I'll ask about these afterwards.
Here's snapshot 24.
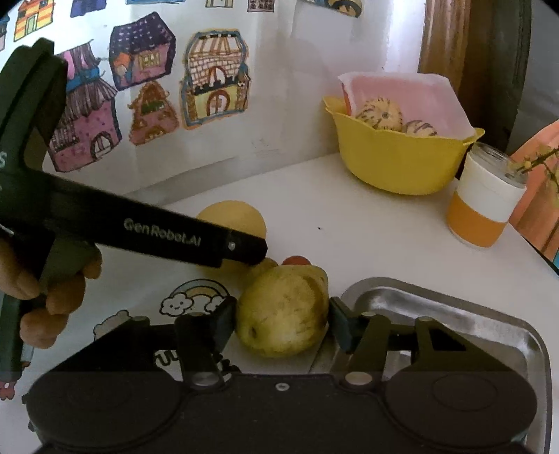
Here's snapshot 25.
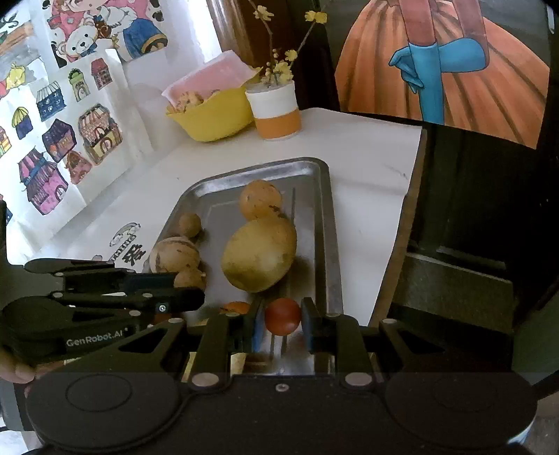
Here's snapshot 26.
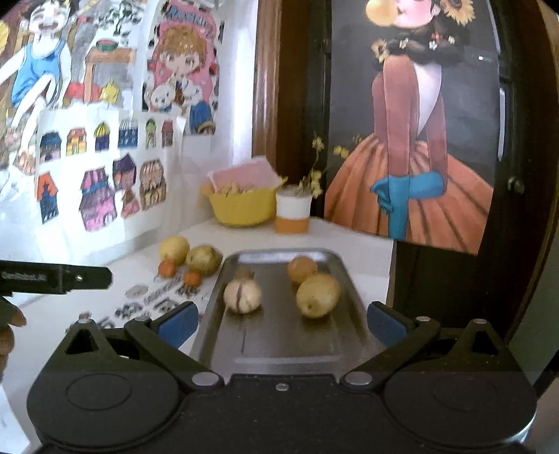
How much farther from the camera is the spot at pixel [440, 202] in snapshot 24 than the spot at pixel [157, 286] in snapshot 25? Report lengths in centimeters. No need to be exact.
12 centimeters

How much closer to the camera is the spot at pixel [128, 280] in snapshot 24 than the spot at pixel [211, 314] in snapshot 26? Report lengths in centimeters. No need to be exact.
12 centimeters

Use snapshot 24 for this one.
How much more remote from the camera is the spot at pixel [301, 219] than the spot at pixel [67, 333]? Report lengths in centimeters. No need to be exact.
12 centimeters

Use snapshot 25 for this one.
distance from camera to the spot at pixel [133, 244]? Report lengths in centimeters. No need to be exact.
32 centimeters

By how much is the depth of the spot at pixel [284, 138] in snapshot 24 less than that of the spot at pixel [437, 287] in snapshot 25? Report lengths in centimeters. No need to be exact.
49 centimeters

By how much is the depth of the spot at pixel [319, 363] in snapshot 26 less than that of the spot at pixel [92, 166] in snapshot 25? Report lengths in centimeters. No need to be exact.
11 centimeters

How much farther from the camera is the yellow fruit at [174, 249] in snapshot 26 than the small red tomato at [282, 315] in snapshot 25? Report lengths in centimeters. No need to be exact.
29 centimeters

